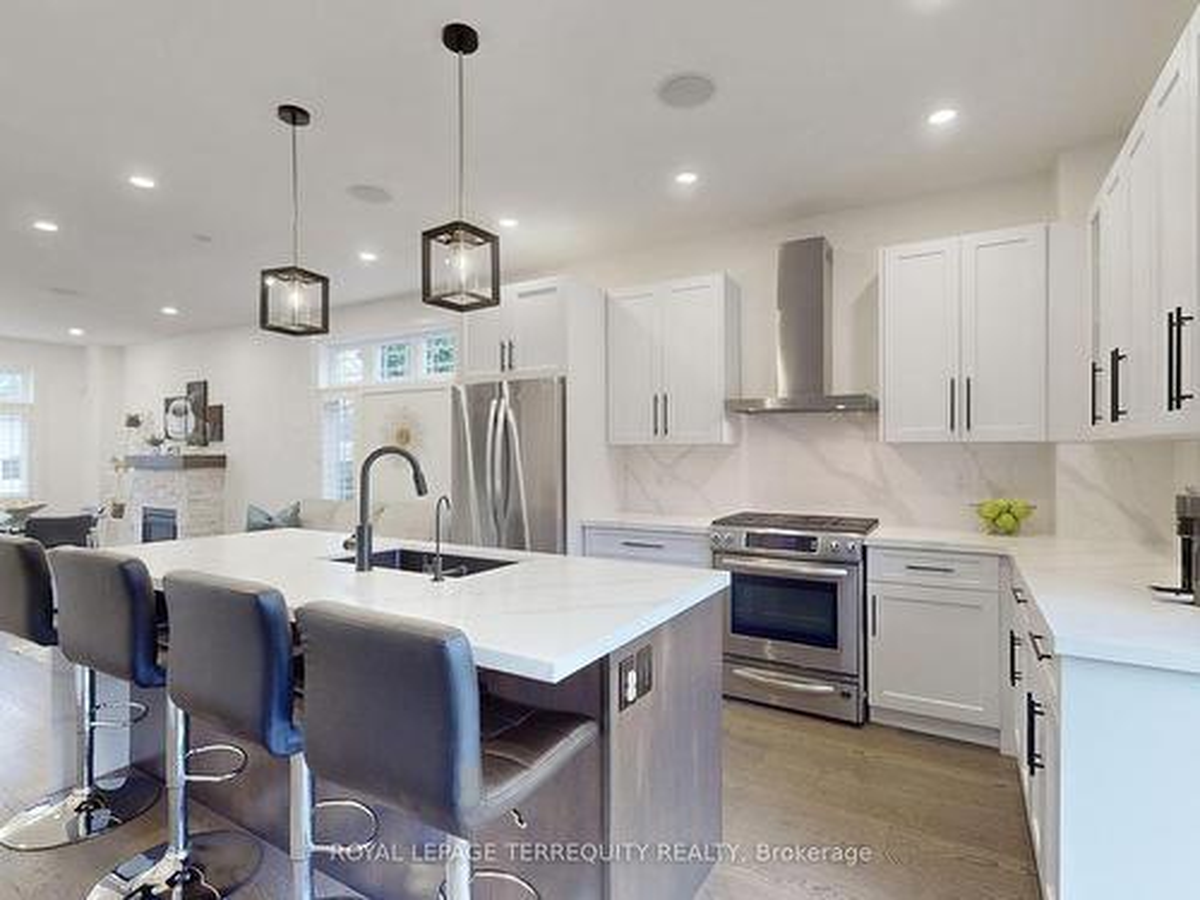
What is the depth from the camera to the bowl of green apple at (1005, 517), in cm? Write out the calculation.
Edge pixels: (975, 507), (1034, 511)
Physical size parallel to the image plane ≈ 30.3 cm
Apparent size = √((1034 − 975)² + (511 − 507)²) = 59 px
Focal length ≈ 620 px
Depth = focal length × physical size ÷ apparent size = 620 × 30.3 ÷ 59 = 318.4 cm
